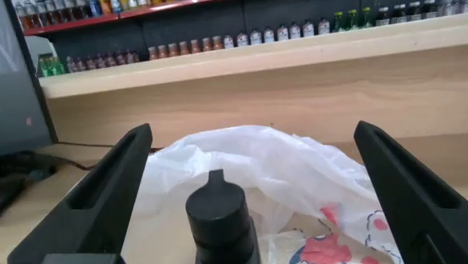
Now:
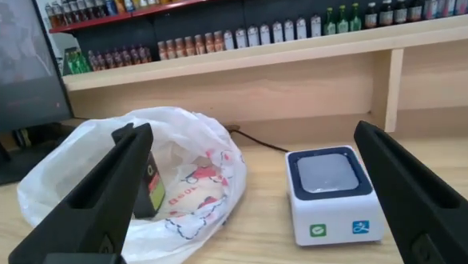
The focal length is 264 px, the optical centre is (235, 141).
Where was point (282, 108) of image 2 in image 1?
[383, 123]
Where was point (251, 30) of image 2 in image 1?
[255, 35]
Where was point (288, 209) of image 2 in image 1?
out of view
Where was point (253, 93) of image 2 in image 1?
[341, 100]
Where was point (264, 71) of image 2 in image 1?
[364, 67]
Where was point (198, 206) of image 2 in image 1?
out of view
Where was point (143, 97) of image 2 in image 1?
[166, 108]
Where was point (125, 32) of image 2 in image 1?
[110, 36]
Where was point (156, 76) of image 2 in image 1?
[210, 72]
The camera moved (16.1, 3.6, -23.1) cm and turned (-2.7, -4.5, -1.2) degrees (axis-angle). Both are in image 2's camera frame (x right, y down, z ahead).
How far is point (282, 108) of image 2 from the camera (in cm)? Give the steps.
Match in image 1: (383, 123)
Lens distortion: small
Without the rotation = (383, 123) rotated by (2.7, 4.5, 1.2) degrees = (413, 113)
Shift in x = 413 - 282 = 131 px
Pixels from centre = 413 - 235 = 178 px
Depth = (focal length * move right - pixels from centre * move ahead) / shift = (264 * 16.1 - 178 * (-23.1)) / 131 = (4250.4 - (-4111.8)) / 131 = 8362.2 / 131 = 63.8 cm
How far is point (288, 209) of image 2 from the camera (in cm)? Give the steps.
Match in image 1: out of view, so can't triangulate
Estimated depth ≈ 36.7 cm
